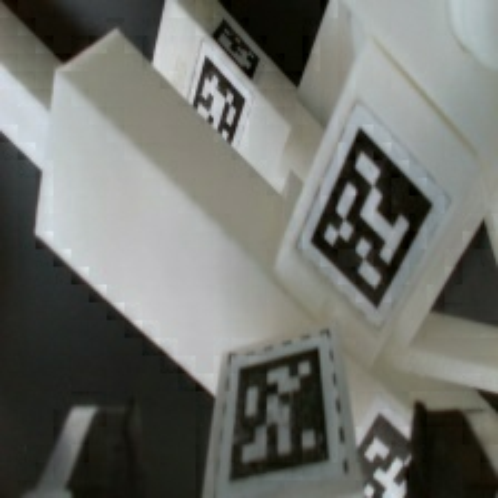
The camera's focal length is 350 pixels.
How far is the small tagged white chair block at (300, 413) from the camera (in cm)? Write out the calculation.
Physical size ≈ 3.0 cm
Edges: (214, 416), (349, 412)
Size in pixels = √((349 − 214)² + (416 − 412)²) = 135 px
Depth = focal length × physical size ÷ size in pixels = 350 × 3.0 ÷ 135 = 7.8 cm
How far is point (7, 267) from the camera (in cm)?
24.1
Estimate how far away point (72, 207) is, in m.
0.094
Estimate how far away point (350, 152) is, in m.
0.081
